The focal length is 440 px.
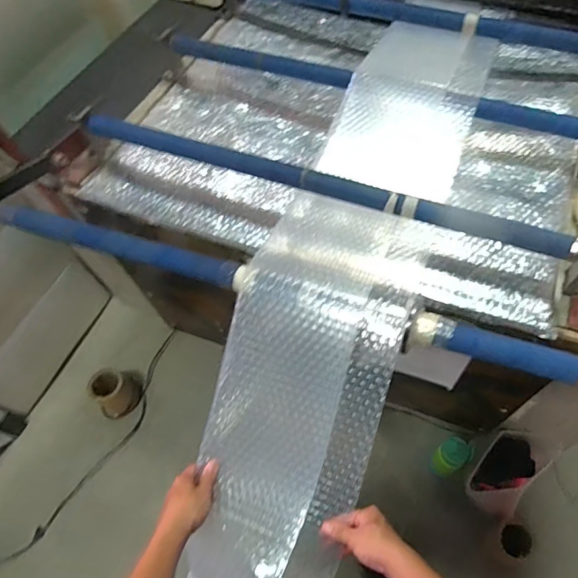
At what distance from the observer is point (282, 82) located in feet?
3.22

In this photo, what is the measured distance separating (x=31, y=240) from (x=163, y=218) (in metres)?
0.69

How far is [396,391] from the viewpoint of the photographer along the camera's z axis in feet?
4.18

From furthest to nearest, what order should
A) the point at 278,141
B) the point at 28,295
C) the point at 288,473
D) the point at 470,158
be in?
the point at 28,295 → the point at 278,141 → the point at 470,158 → the point at 288,473

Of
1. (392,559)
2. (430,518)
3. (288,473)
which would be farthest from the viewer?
(430,518)

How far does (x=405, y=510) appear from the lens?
47.81 inches

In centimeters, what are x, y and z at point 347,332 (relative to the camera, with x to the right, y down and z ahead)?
(8.0, 5.7, 56.5)

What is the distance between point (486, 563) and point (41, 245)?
146.2cm

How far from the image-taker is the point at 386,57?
828mm

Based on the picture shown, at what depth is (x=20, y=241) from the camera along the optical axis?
4.205 ft

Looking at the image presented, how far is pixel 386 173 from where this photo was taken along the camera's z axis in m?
0.72

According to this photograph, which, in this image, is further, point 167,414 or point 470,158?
point 167,414

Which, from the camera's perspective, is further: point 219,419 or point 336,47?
point 336,47

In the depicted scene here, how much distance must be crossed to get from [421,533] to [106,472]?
0.91 metres

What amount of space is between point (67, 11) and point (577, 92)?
1.17m

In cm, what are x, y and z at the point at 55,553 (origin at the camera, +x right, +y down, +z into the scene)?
(-61.2, 71.4, 129.2)

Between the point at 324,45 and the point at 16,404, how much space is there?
1.32m

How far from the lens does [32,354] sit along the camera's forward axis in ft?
4.64

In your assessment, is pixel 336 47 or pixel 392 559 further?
pixel 336 47

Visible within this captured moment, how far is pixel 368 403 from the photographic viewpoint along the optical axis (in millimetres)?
561

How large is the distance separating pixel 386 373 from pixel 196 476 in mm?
302

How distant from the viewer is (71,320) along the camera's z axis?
4.904ft

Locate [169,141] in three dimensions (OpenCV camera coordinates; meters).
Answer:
(-0.219, -0.281, 0.882)
